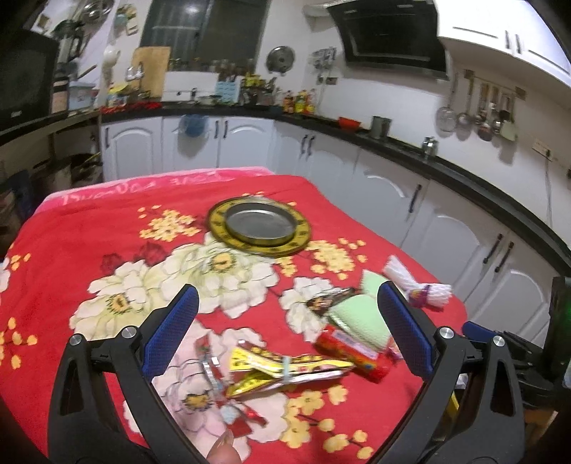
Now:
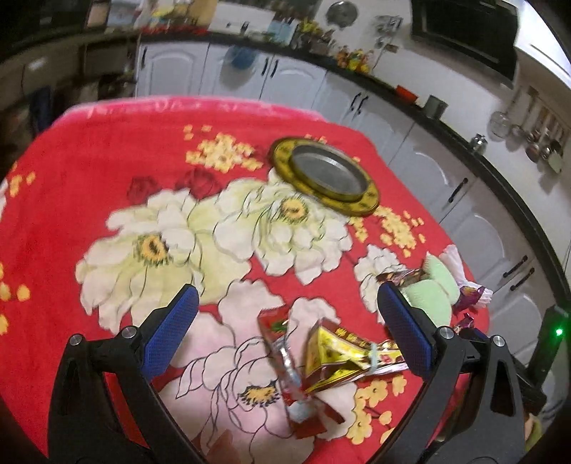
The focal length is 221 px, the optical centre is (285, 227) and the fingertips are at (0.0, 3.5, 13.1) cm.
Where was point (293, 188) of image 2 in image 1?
[224, 245]
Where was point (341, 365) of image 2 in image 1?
[250, 373]
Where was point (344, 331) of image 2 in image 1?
[259, 349]
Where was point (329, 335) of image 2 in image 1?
[245, 352]
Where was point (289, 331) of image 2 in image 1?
[218, 354]
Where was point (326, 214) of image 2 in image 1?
[253, 260]
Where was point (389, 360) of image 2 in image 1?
[305, 370]
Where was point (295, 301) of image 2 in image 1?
[224, 332]
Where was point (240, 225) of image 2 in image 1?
[179, 280]
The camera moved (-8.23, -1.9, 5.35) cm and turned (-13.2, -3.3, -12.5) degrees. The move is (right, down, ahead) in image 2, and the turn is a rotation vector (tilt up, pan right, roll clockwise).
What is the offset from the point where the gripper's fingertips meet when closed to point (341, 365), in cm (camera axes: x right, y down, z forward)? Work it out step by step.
Match in image 1: (250, 373)
Lens distortion: too large to triangulate
Estimated depth: about 13.0 cm
Right of the camera: about 4.0 cm
Down from the camera: about 9.8 cm
Offset = (right, down, depth) - fingertips = (4.0, 9.8, 13.0) - (0.0, 3.5, 13.1) = (4.0, 6.3, -0.1) cm
Between the fingers? no
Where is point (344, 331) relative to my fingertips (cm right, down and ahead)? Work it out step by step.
Match in image 1: (259, 349)
Lens distortion: too large to triangulate
Estimated depth: about 16.1 cm
Right of the camera: about 4.8 cm
Down from the camera: about 8.5 cm
Offset = (right, down, depth) - fingertips = (4.8, 8.5, 16.1) - (0.0, 3.5, 13.1) = (4.8, 5.0, 3.0) cm
Between the fingers? no
